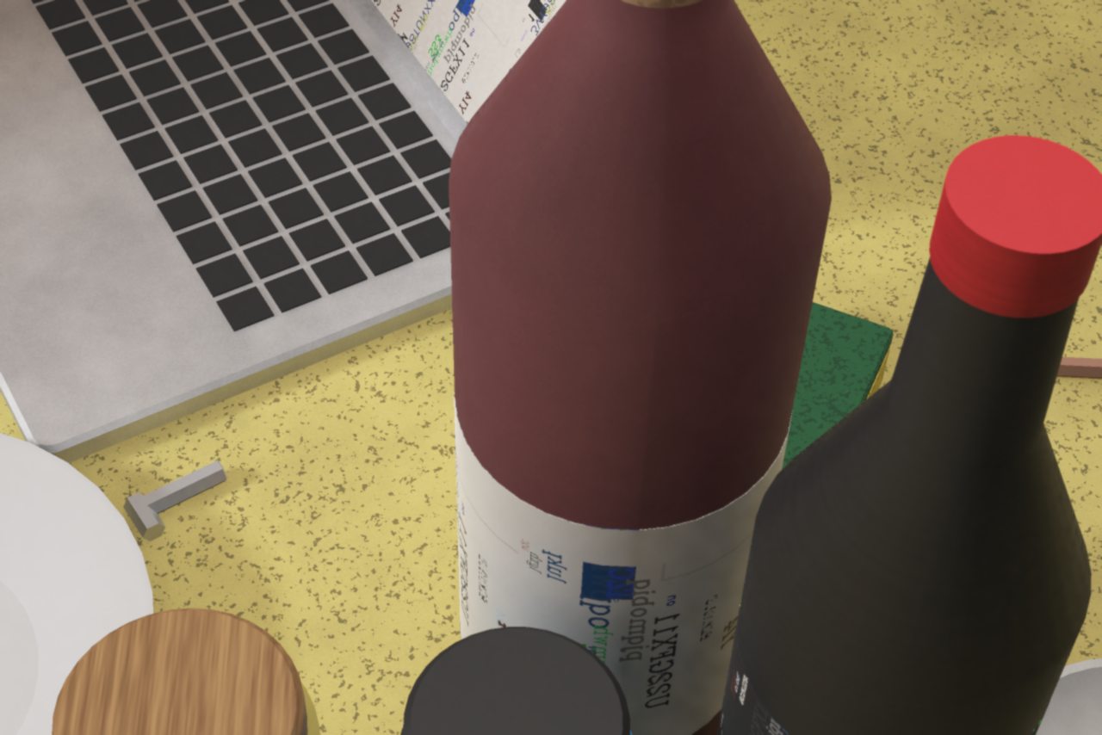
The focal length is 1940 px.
(1) Is the bottle at 937,491 nearer the camera than the hex key at 170,497, or is it the reverse?
Solution: bottle
(2) Distance from camera to the spot at pixel 843,130: does it exceed 100 centimeters? (Y/N)
Solution: N
(3) Which of the spot at pixel 442,52 or the spot at pixel 667,698 is the shorter distance from the camera?
Solution: spot at pixel 667,698
(4) Who's farther from the camera here, the spot at pixel 988,111 or the spot at pixel 993,613?
Solution: spot at pixel 988,111
(5) Report the depth value at the spot at pixel 221,602. (Unit: centimetres) Leave out the unit.
Solution: 64.3
(6) If I'm looking through this camera, how far away is the spot at pixel 871,373, in centimetres? Leave out the unit.
Solution: 67.6
